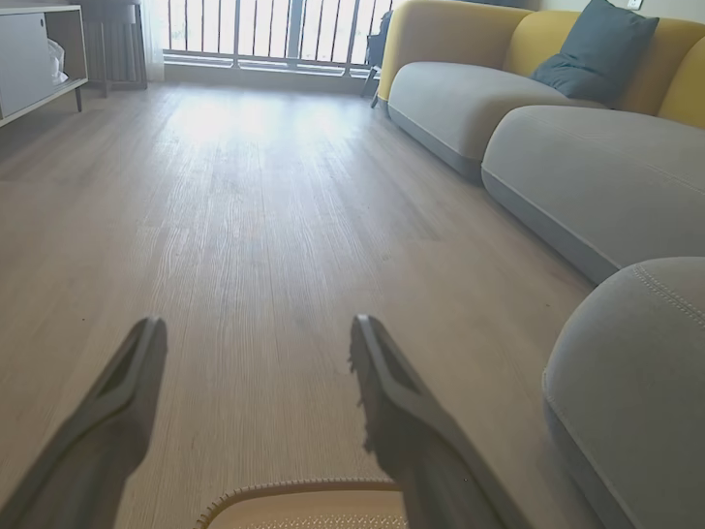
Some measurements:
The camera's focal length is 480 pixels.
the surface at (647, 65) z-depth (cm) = 181.4
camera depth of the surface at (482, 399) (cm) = 89.5
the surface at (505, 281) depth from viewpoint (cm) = 131.7
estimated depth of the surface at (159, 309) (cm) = 96.1
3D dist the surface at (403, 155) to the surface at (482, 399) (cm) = 155.7
